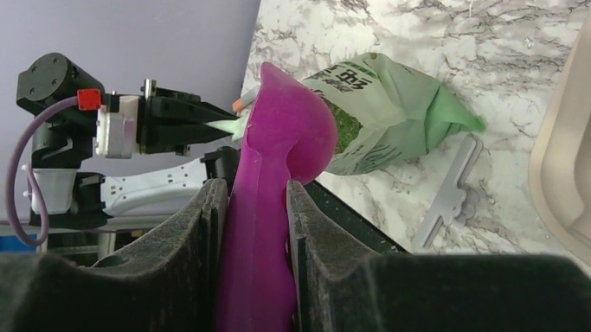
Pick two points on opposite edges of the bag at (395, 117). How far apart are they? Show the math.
Actual span: about 13.0 cm
Opposite edges: (375, 52), (409, 159)
Span in pixels = sqrt((409 - 375)^2 + (159 - 52)^2) = 112 px
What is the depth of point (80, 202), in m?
0.65
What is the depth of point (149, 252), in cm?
7.7
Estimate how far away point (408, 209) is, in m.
0.49
